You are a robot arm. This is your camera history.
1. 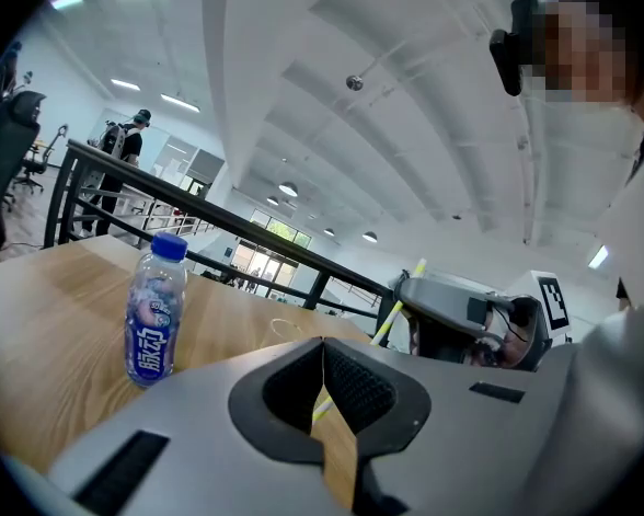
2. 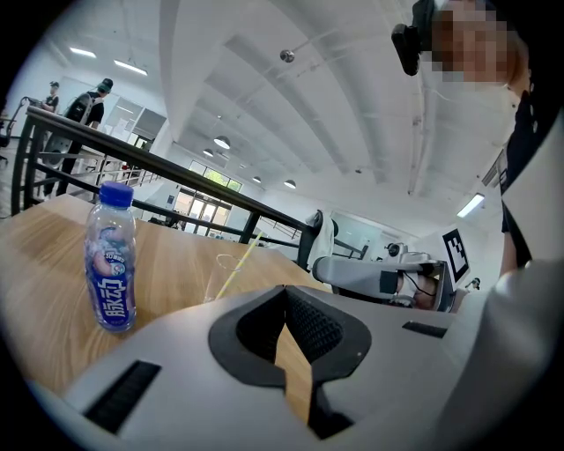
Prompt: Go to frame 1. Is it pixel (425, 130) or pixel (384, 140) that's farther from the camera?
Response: Pixel (384, 140), it's more distant.

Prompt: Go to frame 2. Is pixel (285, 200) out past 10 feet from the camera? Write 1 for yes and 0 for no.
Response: 1

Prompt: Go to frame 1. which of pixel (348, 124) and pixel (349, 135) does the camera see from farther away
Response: Pixel (349, 135) sits farther back.

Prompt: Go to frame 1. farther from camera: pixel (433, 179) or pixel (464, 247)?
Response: It's pixel (464, 247).

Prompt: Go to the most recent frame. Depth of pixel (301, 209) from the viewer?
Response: Its depth is about 20 feet.

